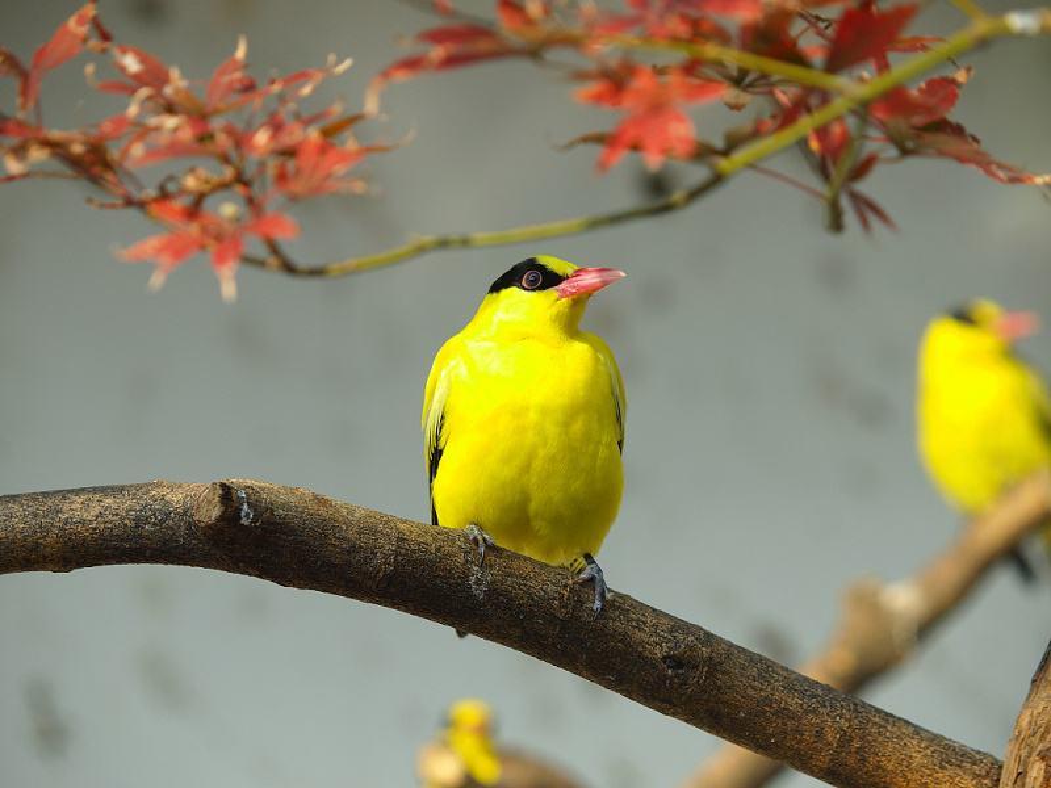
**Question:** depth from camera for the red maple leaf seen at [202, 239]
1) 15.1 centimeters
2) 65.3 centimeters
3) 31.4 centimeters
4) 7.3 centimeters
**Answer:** 2

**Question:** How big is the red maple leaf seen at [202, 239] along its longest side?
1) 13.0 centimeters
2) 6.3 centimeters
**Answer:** 2

